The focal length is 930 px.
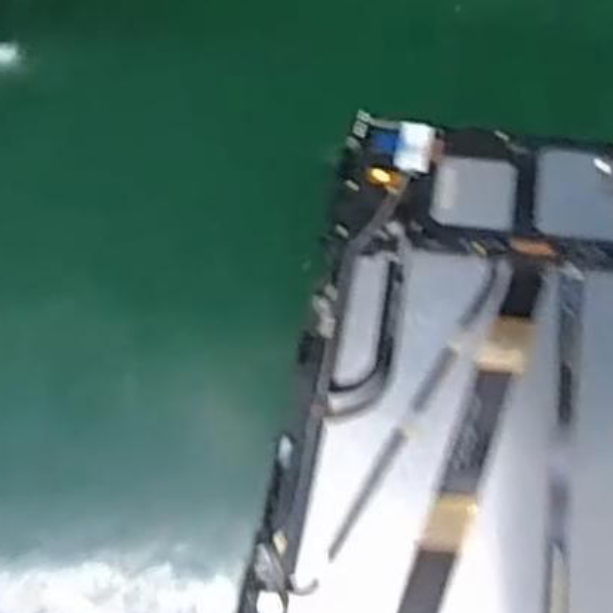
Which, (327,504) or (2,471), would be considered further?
(2,471)

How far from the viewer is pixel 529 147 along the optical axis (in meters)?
0.351

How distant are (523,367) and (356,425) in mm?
58

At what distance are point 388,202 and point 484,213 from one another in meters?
0.035

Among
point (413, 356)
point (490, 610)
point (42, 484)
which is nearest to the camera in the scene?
point (490, 610)

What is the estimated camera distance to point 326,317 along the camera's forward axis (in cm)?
31.6

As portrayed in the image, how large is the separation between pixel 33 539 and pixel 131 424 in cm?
5.1

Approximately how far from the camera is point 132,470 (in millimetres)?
347

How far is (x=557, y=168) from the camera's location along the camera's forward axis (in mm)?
345

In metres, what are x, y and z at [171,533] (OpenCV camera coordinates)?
(-0.047, 0.081, 0.337)

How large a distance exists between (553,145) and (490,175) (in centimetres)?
3.0

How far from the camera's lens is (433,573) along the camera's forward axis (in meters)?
0.266

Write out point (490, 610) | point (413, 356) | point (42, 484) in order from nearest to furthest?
point (490, 610)
point (413, 356)
point (42, 484)

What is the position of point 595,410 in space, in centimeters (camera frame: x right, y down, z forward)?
(9.3, 3.4, 28.7)

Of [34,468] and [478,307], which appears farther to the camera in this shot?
[34,468]

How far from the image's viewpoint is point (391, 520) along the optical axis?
10.88 inches

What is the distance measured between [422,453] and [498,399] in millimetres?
31

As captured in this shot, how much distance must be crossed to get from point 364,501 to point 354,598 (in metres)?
0.030

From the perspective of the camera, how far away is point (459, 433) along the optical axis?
0.944ft

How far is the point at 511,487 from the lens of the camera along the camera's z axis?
0.909 ft

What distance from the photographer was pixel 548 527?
0.269m

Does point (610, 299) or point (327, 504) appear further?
point (610, 299)

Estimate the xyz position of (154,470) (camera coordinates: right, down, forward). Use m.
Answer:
(-0.054, 0.060, 0.347)
